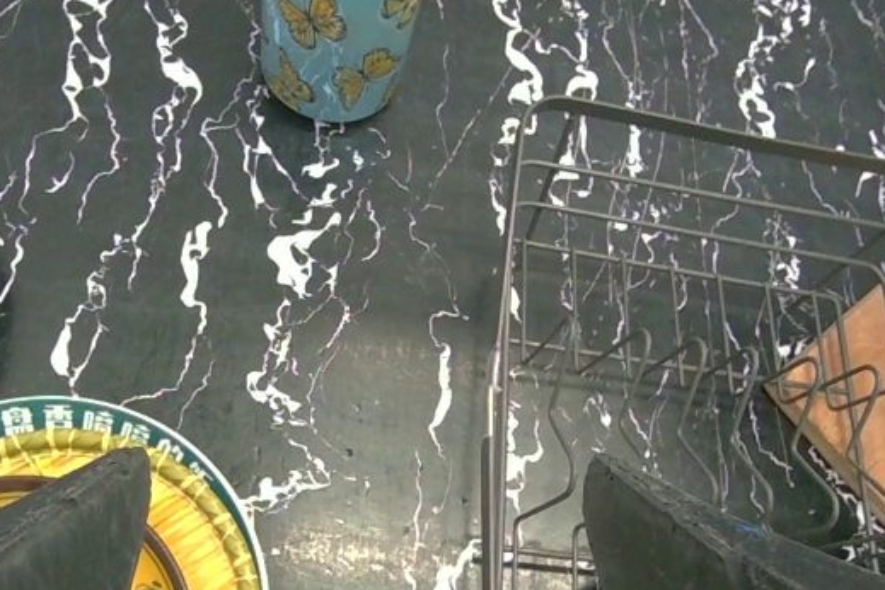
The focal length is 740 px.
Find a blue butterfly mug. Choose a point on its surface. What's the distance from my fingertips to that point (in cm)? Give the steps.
Where the fingertips would meet: pixel (363, 470), depth ≈ 14.9 cm
Blue butterfly mug: pixel (341, 9), depth ≈ 36.2 cm
Forward = object depth - fingertip depth = 36.2 - 14.9 = 21.3 cm
Right of the fingertips ≈ -1.4 cm
Down from the fingertips ≈ -20.2 cm
Straight-line distance = √(forward² + right² + down²) = √(21.3² + (-1.4)² + (-20.2)²) = 29.4 cm
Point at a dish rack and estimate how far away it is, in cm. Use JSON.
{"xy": [677, 282], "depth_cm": 44.9}
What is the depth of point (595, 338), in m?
0.427
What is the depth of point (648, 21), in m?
0.523
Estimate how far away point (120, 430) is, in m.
0.343
